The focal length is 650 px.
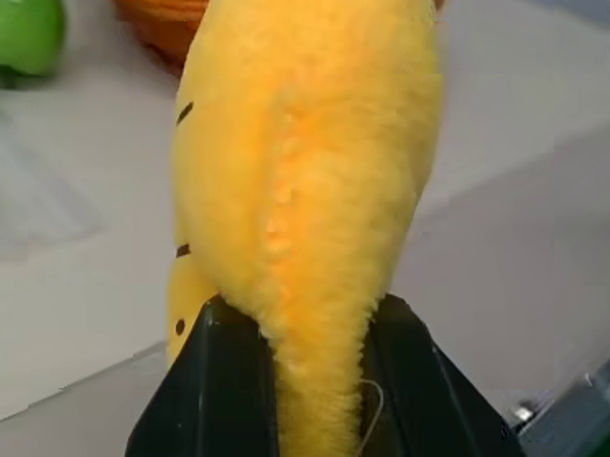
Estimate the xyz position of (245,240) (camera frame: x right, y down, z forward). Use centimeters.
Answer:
(-0.7, 0.2, 7.7)

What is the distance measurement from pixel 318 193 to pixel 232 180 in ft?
0.036

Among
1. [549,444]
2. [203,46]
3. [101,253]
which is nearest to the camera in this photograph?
[203,46]

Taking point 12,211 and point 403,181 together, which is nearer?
point 403,181

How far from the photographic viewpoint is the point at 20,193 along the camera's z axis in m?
0.326

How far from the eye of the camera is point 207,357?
0.068 meters

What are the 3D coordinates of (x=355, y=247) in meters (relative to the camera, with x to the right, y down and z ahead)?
(0.006, 0.002, 0.076)

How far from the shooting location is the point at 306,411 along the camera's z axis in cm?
7.2

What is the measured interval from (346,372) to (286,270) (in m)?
0.013

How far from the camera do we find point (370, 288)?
7.7 cm

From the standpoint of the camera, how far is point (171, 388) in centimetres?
6.7

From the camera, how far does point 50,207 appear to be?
1.054ft

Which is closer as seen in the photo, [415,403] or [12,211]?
[415,403]

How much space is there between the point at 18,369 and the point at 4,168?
0.472ft

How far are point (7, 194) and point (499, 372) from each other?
0.252m

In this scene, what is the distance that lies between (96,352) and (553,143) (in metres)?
0.360

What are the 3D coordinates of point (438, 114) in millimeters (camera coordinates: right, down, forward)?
(18, -15, 91)

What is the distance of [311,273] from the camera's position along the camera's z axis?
0.074 meters

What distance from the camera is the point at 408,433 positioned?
0.064 metres

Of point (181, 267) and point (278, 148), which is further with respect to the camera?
point (181, 267)

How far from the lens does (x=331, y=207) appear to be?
0.247 ft

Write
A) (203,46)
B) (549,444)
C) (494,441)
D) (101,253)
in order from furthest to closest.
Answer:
(101,253), (549,444), (203,46), (494,441)

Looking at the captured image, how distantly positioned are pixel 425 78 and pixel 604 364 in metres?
0.154
